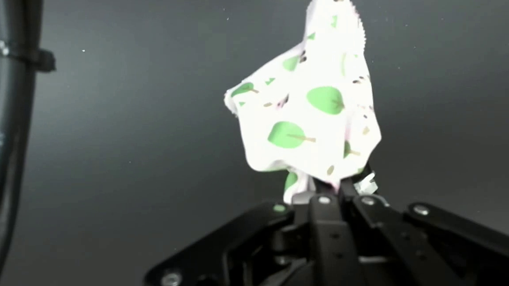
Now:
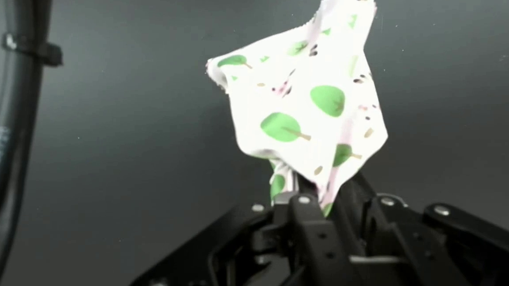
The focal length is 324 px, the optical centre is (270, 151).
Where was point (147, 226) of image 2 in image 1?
[198, 232]
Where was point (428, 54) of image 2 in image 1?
[439, 48]
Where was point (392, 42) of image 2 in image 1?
[403, 41]
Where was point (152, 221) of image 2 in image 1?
[202, 228]
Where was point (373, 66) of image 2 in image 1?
[388, 66]
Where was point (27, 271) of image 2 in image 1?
[99, 282]
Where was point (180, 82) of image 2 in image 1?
[213, 102]
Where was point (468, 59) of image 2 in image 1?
[478, 48]
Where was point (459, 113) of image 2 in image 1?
[474, 99]
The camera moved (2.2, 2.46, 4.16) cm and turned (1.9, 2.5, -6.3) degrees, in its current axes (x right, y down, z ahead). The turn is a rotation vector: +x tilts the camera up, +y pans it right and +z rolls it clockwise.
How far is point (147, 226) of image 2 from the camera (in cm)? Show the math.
In image 1: (198, 232)
Lens distortion: small
With the camera's turn undone = (198, 232) rotated by (-1.9, -2.5, 6.3) degrees = (173, 235)
Shift in x = 173 - 147 = 26 px
Pixels from centre = 173 - 270 = -97 px
Depth = (focal length * move right - pixels from centre * move ahead) / shift = (324 * 2.2 - (-97) * 4.16) / 26 = (712.8 - (-403.52)) / 26 = 1116.32 / 26 = 42.9 cm
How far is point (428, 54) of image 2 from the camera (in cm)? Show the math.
In image 1: (439, 48)
Lens distortion: small
With the camera's turn undone = (439, 48) rotated by (-1.9, -2.5, 6.3) degrees = (429, 80)
Shift in y = 80 - 54 = 26 px
Pixels from centre = 80 - 151 = -71 px
Depth = (focal length * move down - pixels from centre * move ahead) / shift = (324 * 2.46 - (-71) * 4.16) / 26 = (797.04 - (-295.36)) / 26 = 1092.4 / 26 = 42.0 cm
